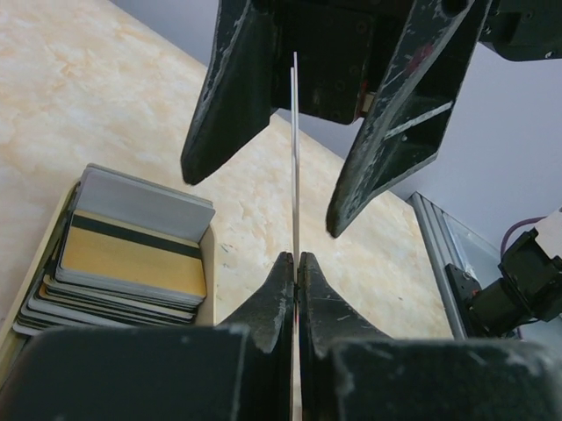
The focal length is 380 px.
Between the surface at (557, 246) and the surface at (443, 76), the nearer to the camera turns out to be the surface at (443, 76).
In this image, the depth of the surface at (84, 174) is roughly 0.237 m.
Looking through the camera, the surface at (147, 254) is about 0.248 m away.
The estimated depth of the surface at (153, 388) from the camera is 0.031 m.
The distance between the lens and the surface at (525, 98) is 0.644 m.
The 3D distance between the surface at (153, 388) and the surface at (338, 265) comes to 0.407 m.
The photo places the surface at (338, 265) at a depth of 0.428 m.
